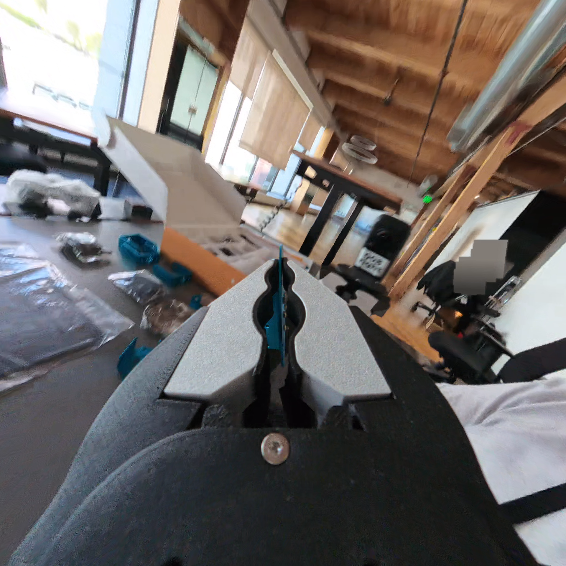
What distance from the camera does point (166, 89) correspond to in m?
2.92

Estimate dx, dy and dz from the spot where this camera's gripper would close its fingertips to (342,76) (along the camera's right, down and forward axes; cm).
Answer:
(122.6, -424.0, 474.7)

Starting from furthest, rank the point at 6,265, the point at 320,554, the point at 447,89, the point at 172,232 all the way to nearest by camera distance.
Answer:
the point at 447,89, the point at 172,232, the point at 6,265, the point at 320,554

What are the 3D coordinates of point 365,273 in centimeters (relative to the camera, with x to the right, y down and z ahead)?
(11.5, -1.3, 33.3)

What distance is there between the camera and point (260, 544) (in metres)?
0.04

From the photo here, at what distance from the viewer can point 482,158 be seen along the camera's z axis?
451.6 cm

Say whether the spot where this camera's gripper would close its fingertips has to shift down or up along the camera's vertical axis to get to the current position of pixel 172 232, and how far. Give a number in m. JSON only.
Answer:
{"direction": "up", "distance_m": 0.107}

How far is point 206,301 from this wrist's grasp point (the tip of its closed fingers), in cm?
41.1

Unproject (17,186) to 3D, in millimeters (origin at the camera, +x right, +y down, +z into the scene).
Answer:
(-588, -213, 525)

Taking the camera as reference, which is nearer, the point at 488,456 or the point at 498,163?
the point at 488,456

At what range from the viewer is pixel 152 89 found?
2.92 meters

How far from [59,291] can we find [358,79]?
6.33 meters

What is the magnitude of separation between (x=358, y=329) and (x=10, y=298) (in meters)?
0.47

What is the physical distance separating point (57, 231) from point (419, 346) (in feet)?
10.64

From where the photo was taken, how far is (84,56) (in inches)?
104.89

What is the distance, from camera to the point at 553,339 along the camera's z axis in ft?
9.39

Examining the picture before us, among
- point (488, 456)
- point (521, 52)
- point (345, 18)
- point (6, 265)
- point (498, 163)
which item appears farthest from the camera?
point (345, 18)

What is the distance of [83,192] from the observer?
0.60 metres

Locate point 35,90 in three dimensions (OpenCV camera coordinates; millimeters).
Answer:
(-2617, -2031, 2512)

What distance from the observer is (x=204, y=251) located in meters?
0.54

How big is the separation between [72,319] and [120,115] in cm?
408.8

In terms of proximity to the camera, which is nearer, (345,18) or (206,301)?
(206,301)

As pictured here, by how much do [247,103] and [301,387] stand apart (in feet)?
19.60

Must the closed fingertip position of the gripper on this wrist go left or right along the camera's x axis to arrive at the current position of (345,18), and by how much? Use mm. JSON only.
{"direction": "right", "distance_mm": 971}

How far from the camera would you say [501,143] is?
10.876ft

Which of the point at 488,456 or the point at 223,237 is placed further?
the point at 223,237

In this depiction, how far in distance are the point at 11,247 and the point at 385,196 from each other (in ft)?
4.66
